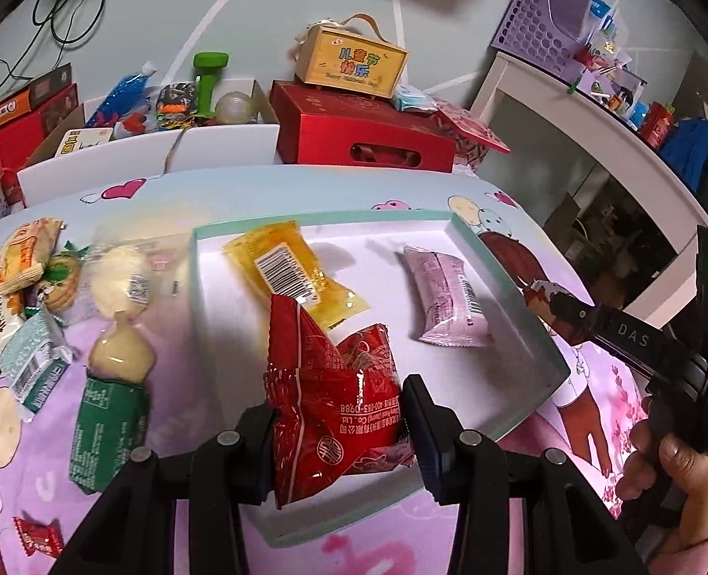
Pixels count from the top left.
Tell me if the surface at 281,192 is nearer to the camera than 20 cm. Reply YES or NO.
NO
Guess how far the green packet at 104,428 is from the lens. Report lengths in centimetres. (Use "not visible" if it's out of view.)
11.1 cm
What's the depth of the red snack packet at 332,398 in this frame in centimetres? (Use "not visible" if it's out of view.)
8.7 cm
How far apart, point to point, are the yellow packet at 293,267 and the surface at 219,398 in centimetres? (Use "not visible" if it's out of view.)
9.7 cm
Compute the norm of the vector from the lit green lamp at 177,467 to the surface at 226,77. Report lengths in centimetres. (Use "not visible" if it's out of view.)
not visible
Depth reading at the pink packet in centimetres? (Use "not visible" if it's out of view.)
23.1 cm
How much extra depth does the surface at 308,69 have over the surface at 332,321 in centimetres?
27.6 cm
